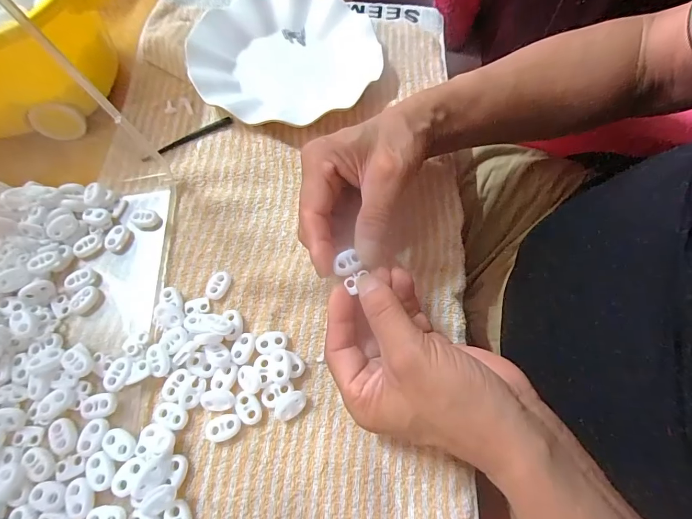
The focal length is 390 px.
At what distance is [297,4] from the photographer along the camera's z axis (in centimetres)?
41.3

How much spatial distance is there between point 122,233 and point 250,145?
5.18 inches

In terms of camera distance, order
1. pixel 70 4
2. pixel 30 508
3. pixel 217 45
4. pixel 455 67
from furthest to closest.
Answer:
pixel 455 67 > pixel 217 45 > pixel 70 4 > pixel 30 508

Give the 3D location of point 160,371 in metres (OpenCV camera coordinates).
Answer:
(-0.127, 0.077, 0.264)

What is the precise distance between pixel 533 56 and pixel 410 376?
275 mm

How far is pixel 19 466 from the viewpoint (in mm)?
237

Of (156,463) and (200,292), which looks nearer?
(156,463)

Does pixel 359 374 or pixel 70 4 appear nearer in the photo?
pixel 359 374

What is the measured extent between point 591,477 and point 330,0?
0.466 metres

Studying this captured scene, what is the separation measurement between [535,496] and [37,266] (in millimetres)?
352

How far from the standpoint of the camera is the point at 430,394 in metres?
0.194

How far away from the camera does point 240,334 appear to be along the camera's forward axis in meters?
0.280

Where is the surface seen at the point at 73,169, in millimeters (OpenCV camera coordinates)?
(-286, -94, 405)

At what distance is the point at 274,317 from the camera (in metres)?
0.290

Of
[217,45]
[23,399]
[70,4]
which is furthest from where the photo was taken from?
[217,45]

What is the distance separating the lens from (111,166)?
345 millimetres

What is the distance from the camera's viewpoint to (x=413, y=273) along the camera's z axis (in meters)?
0.304

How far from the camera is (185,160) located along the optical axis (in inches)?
13.70

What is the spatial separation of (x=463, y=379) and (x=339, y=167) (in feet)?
0.481

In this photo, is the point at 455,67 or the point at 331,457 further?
the point at 455,67

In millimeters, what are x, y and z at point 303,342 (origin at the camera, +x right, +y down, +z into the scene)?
(-31, 61, 283)

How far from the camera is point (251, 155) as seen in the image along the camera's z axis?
0.352 metres

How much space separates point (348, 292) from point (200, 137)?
0.220m
